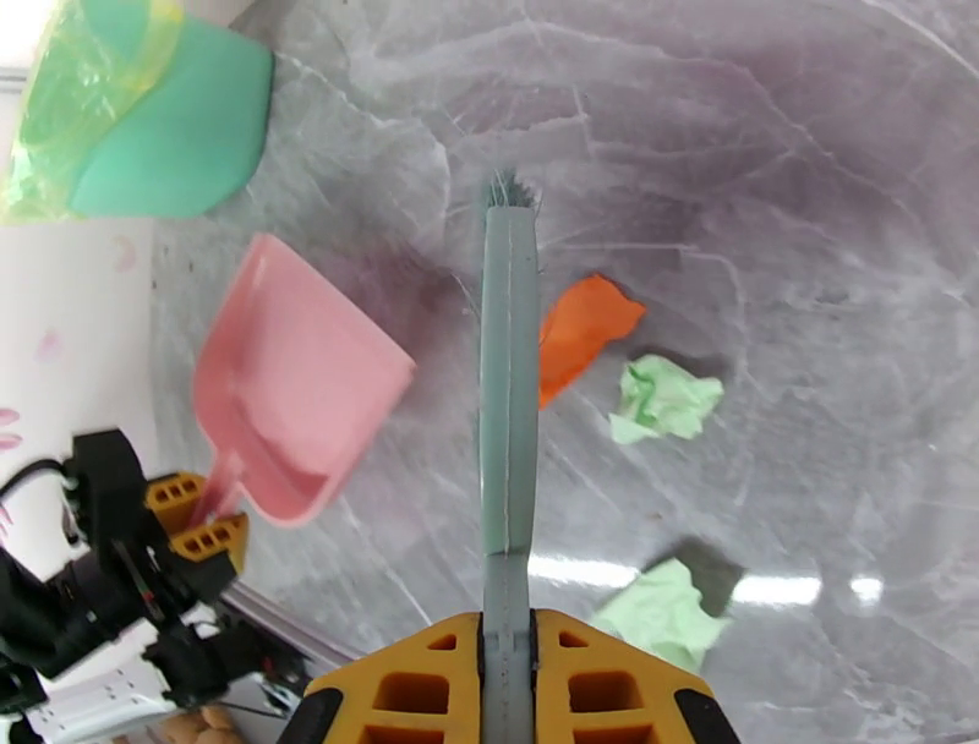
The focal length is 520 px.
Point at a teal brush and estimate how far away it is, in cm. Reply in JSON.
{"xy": [508, 499], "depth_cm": 8.2}
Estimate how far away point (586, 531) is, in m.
0.272
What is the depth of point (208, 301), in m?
0.488
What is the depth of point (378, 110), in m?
0.338
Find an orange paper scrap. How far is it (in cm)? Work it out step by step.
Position in the image: (592, 313)
Endpoints: (551, 310), (593, 358)
Apparent size = sqrt((593 - 551)^2 + (358 - 310)^2) = 64 px
Real size: about 3.3 cm
Distance from the camera = focal length * real size / apparent size = 520 * 3.3 / 64 = 26.8 cm
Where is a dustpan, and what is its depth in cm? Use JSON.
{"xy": [300, 378], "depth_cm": 28.0}
